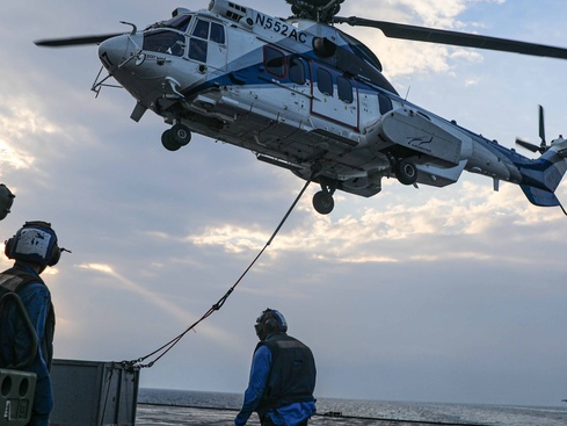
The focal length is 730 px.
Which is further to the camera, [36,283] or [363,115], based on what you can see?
[363,115]

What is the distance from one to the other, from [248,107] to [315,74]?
2.14 metres

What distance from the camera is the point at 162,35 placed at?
47.4 feet

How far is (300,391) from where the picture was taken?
678 cm

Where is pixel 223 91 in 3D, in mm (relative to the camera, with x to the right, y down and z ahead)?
(-1202, -2469, 14576)

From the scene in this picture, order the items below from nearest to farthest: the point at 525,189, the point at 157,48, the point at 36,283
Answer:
the point at 36,283
the point at 157,48
the point at 525,189

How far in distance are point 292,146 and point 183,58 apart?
3335mm

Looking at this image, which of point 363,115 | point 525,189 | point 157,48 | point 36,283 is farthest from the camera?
point 525,189

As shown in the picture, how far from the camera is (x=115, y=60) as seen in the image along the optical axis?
1408cm

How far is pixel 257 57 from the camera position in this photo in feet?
50.2

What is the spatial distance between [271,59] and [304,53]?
101 centimetres

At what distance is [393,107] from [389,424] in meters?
14.9

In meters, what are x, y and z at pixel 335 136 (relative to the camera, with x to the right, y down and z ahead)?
(1.19, -1.74, 16.19)

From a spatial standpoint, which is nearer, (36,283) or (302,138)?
(36,283)

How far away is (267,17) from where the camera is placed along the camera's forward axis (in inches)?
632

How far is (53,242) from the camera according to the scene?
5289mm

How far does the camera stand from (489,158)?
20.0 metres

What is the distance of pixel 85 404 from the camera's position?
15430mm

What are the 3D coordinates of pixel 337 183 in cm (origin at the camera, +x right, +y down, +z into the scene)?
(139, -75, 1827)

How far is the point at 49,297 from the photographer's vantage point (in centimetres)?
510

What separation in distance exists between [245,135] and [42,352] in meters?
11.0

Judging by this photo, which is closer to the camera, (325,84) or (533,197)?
(325,84)

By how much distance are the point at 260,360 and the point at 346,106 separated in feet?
34.3
